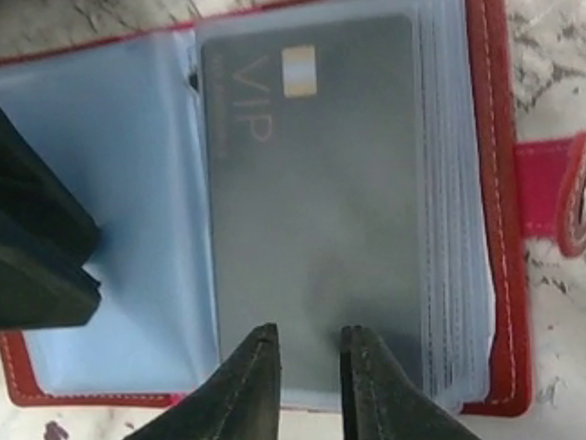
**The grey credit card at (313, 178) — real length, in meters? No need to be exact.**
Around 0.08 m long.

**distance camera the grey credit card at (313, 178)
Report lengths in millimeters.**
164 mm.

